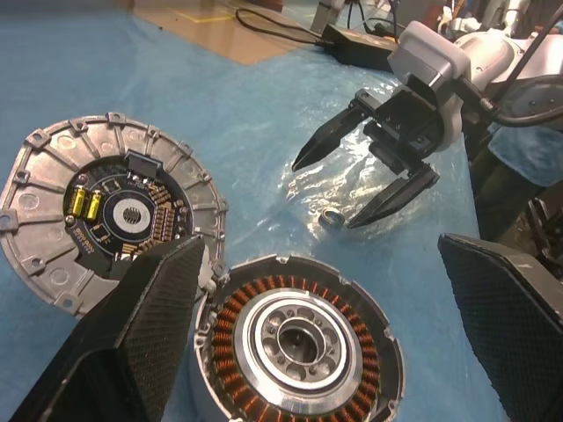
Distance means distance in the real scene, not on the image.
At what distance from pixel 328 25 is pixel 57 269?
0.780 m

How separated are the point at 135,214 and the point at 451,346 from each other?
210 millimetres

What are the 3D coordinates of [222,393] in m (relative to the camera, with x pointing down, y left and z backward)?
(0.070, 0.023, -0.131)

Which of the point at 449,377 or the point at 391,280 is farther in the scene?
the point at 391,280

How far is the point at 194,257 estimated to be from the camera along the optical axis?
0.093m

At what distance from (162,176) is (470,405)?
212mm

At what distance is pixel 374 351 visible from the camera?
166 millimetres

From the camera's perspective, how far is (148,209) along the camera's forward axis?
0.522 feet

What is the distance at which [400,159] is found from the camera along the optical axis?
274 millimetres

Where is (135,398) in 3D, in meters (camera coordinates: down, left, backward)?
(0.033, 0.027, -0.061)

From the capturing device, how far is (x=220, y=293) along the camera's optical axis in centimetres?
16.2

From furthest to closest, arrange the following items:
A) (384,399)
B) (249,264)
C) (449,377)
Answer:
1. (449,377)
2. (249,264)
3. (384,399)

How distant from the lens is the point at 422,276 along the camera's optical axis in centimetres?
27.1

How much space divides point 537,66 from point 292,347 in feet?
0.887

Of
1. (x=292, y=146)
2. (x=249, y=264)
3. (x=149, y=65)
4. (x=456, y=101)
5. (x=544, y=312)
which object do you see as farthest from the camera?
(x=149, y=65)

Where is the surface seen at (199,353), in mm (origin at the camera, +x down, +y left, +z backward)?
(56, 33, -134)

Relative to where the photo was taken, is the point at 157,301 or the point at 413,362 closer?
the point at 157,301

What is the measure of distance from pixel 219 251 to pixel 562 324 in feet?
0.447

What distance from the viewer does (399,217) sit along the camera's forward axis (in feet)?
1.074

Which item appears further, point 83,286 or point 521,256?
point 83,286

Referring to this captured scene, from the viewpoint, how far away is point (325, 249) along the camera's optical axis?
26.1 cm

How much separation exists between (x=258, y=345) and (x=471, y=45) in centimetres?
28.5

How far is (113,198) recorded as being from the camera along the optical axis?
0.150 m
